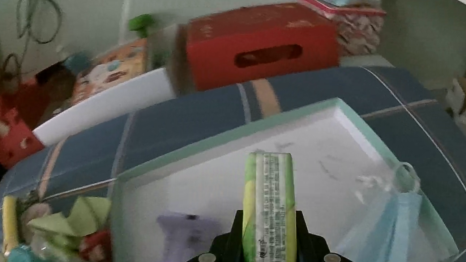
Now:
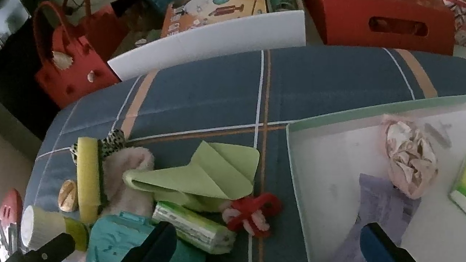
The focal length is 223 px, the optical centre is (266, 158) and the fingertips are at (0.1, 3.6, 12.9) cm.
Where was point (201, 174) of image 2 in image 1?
[61, 218]
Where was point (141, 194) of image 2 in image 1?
[41, 236]
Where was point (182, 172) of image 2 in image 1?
[52, 218]
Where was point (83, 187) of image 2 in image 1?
[7, 233]
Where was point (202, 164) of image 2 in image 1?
[76, 213]
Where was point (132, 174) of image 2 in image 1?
[31, 221]
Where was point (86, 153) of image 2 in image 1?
[9, 208]
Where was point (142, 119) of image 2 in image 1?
[52, 180]
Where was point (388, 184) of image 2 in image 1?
[182, 216]
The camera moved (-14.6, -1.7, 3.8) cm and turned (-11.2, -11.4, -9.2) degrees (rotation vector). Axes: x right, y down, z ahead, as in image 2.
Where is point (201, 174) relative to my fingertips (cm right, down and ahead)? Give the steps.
Same point in image 1: (61, 218)
Lens distortion: too large to triangulate
Depth by eye ≈ 17.3 cm
Right of the camera ≈ -5.2 cm
Down from the camera ≈ 1.2 cm
From the fingertips = (right, down, depth) − fingertips = (-5.2, 1.2, 17.3) − (0.1, 3.6, 12.9) = (-5.3, -2.4, 4.4) cm
Between the fingers? no
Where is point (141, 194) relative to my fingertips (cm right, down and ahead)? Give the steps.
Same point in image 1: (41, 236)
Lens distortion: too large to triangulate
Depth by eye ≈ 20.7 cm
Right of the camera ≈ -13.1 cm
Down from the camera ≈ 3.8 cm
From the fingertips = (right, down, depth) − fingertips = (-13.1, 3.8, 20.7) − (0.1, 3.6, 12.9) = (-13.2, 0.2, 7.8) cm
Between the fingers? no
